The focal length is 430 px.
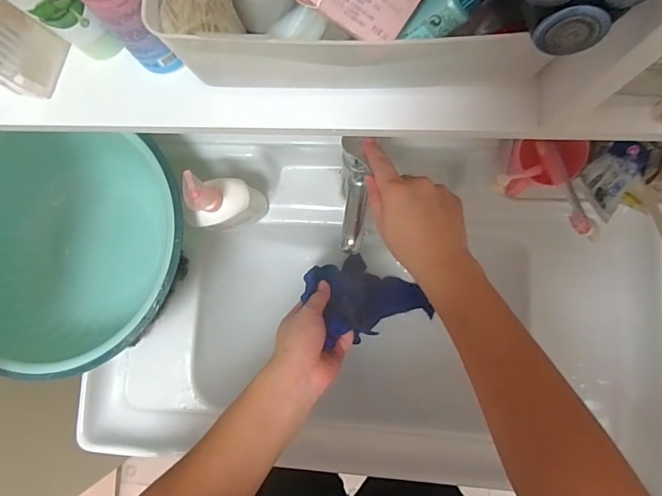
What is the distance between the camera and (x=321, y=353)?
0.46 meters

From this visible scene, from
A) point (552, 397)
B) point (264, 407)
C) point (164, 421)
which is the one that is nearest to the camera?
point (552, 397)

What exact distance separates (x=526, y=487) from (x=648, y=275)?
1.269 ft

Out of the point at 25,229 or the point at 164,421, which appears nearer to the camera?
the point at 25,229

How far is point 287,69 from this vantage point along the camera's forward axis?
0.946 feet

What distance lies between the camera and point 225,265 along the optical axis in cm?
70.2

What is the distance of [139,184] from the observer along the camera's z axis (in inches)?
25.65

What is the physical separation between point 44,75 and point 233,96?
142mm

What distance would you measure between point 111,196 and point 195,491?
45.5cm

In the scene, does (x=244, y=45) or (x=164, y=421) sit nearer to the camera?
(x=244, y=45)

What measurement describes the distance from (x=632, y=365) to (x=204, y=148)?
65.7 cm

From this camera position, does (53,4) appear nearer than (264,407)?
Yes

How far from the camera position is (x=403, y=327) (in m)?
0.80

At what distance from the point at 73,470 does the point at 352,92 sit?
1.09m

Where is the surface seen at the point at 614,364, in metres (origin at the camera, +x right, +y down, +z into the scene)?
(0.385, 0.158, 0.625)

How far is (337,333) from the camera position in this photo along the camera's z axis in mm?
488

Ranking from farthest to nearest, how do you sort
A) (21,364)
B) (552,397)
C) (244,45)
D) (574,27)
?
(21,364)
(552,397)
(244,45)
(574,27)

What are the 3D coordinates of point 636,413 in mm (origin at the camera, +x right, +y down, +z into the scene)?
(398, 216, 603)

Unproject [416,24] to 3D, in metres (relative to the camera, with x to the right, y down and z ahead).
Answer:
(0.048, -0.128, 0.250)

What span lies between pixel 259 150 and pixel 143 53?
357mm

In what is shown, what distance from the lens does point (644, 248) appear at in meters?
0.60

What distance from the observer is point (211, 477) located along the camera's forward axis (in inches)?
15.04

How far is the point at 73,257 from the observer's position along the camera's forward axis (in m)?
0.63
